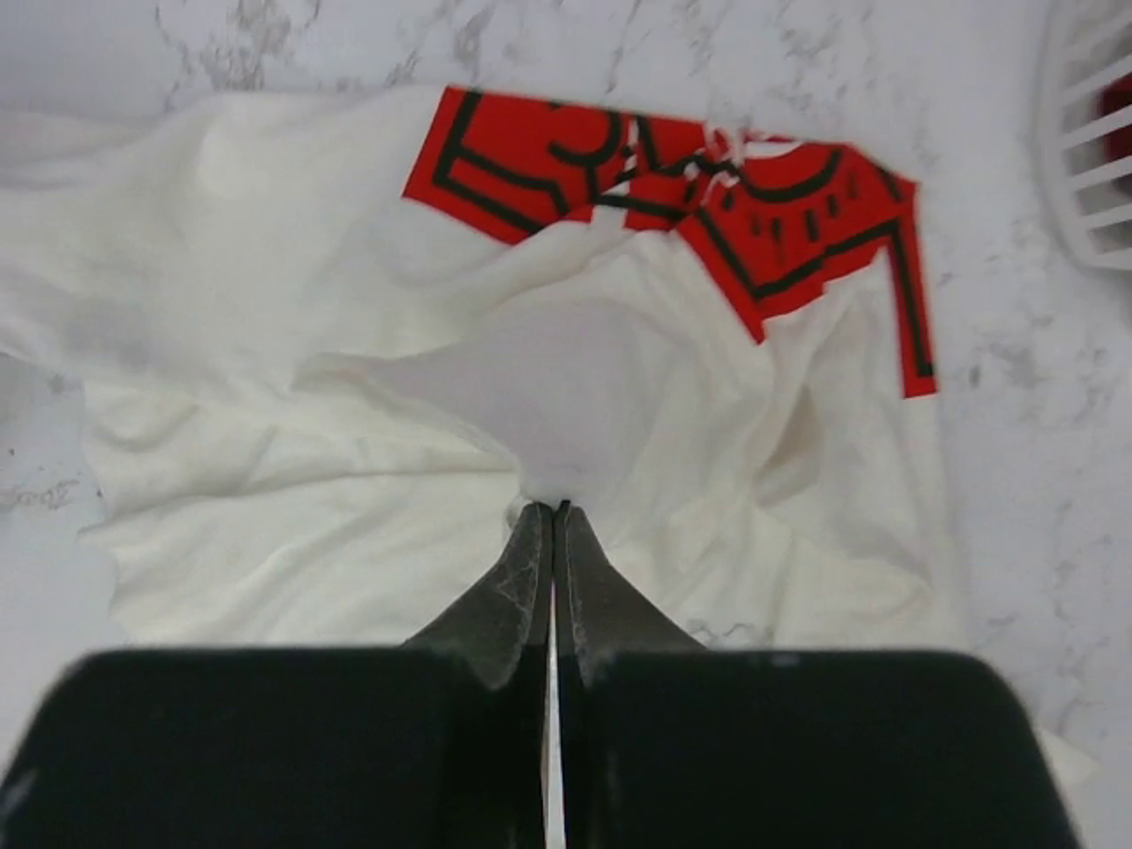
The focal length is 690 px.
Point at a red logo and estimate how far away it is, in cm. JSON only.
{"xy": [708, 204], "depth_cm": 32.1}
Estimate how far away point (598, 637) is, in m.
0.08
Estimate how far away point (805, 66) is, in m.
0.36
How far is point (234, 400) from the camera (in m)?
0.34
